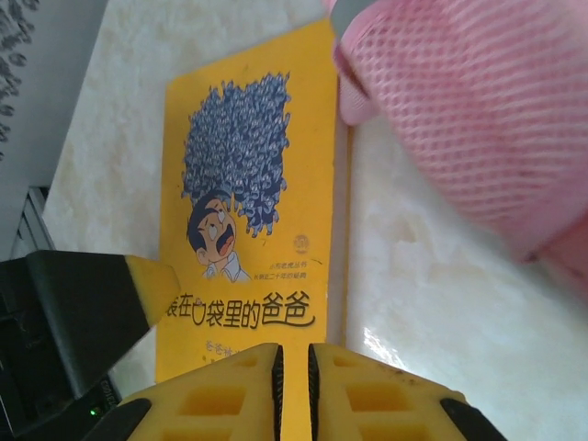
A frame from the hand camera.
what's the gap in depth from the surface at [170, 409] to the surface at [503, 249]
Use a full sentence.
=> Along the optical axis, the surface at [503, 249] lies beyond the surface at [170, 409] by 0.073 m.
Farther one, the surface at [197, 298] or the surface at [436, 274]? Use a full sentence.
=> In terms of distance to the camera, between the surface at [197, 298] and the surface at [436, 274] the larger belongs to the surface at [197, 298].
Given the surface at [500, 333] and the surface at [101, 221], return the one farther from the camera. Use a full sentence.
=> Comparing the surface at [500, 333] with the surface at [101, 221], the object at greater depth is the surface at [101, 221].
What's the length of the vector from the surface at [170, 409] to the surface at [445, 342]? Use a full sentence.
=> Taking depth into account, the surface at [170, 409] and the surface at [445, 342] are 0.119 m apart.
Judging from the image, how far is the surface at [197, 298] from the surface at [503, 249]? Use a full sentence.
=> The distance of the surface at [197, 298] from the surface at [503, 249] is about 0.169 m.
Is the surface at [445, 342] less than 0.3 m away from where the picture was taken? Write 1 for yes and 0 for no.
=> 1
